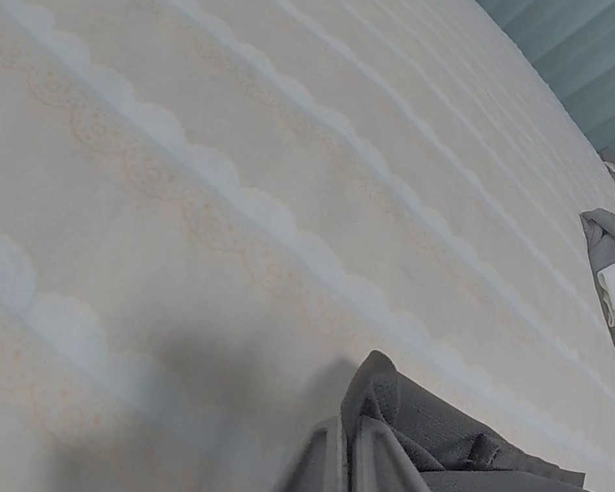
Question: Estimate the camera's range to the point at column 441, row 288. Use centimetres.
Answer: 17.7 centimetres

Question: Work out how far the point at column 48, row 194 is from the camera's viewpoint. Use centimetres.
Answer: 9.8 centimetres

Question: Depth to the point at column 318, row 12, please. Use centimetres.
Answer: 23.3 centimetres

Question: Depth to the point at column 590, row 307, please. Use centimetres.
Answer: 30.2 centimetres

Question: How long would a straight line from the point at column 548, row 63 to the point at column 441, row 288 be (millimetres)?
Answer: 1393 millimetres

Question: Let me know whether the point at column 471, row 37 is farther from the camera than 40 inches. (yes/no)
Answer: No

